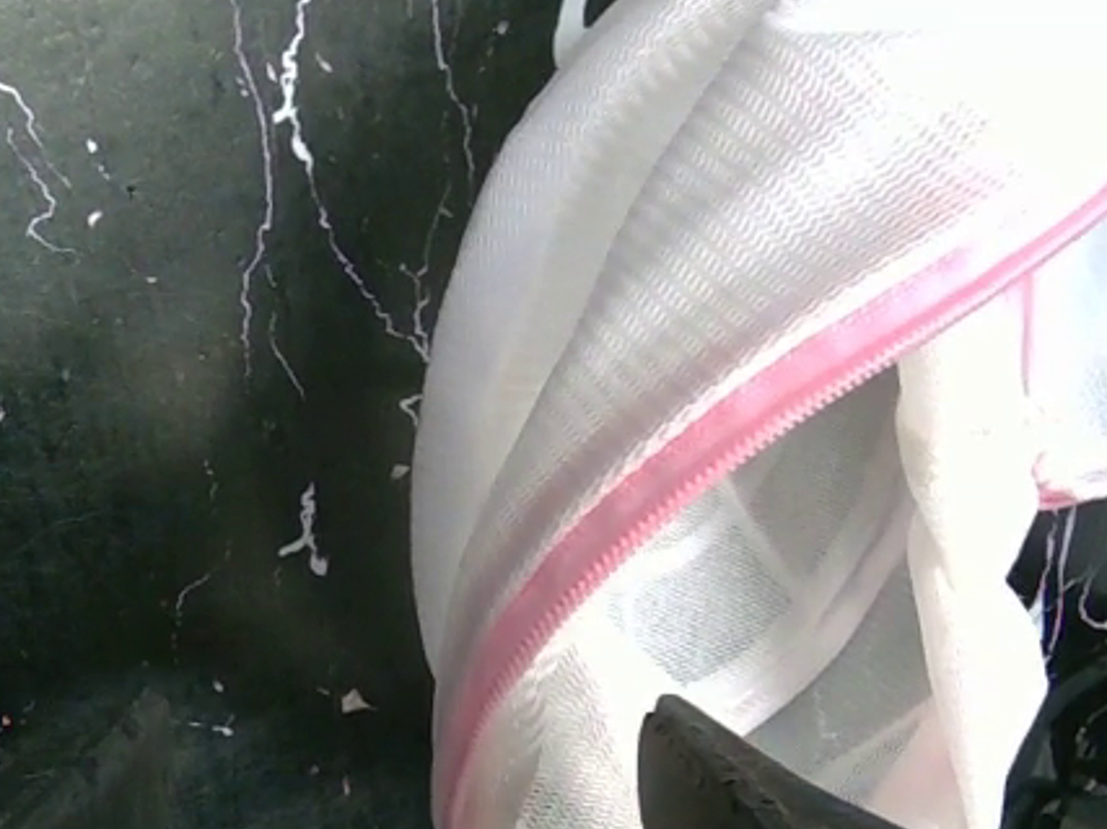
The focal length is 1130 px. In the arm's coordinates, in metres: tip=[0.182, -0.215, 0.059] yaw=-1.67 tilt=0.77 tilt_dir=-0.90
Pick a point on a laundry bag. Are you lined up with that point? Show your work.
Laundry bag: pixel (846, 322)
Going straight down, the gripper lands at: (399, 711)
Offset right in the picture ≈ 0.026 m
Offset up in the picture ≈ 0.055 m
Picture right, in the arm's axes = (cos(yaw), sin(yaw)) = (cos(-1.67), sin(-1.67)) = (-0.099, -0.995)
Picture up, in the arm's axes = (-sin(yaw), cos(yaw)) = (0.995, -0.099)
Move = offset right × picture right + offset up × picture up = 0.026 × (-0.099, -0.995) + 0.055 × (0.995, -0.099) = (0.052, -0.031) m
New position = tip + move = (0.182, -0.215) + (0.052, -0.031) = (0.234, -0.246) m
Distance to move = √(0.052² + (-0.031)²) = 0.061 m
Lined up (within 0.02 m)? 0.061 ≥ 0.02, so no
